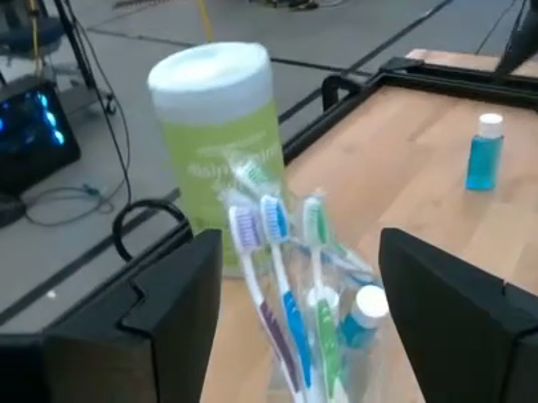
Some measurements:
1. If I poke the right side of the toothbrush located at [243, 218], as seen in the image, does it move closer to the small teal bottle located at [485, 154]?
no
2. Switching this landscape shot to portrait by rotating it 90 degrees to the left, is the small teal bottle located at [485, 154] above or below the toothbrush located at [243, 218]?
above
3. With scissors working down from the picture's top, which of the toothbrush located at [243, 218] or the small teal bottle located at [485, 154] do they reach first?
the small teal bottle
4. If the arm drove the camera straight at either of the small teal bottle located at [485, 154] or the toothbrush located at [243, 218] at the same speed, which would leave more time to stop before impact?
the small teal bottle
